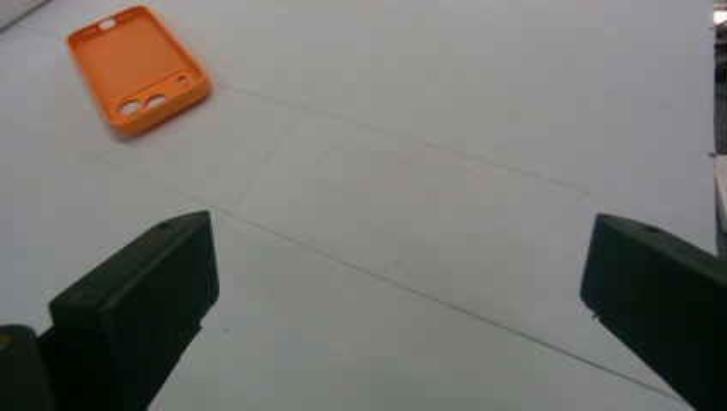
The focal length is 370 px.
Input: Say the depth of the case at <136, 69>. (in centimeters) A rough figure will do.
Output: 30 centimeters
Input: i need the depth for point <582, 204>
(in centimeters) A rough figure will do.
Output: 21 centimeters
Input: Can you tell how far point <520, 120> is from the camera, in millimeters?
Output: 242 millimeters
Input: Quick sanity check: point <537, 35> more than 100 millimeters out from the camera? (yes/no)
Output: Yes
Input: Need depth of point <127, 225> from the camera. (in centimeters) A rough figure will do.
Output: 23 centimeters
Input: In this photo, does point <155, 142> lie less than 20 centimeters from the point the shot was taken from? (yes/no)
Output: No
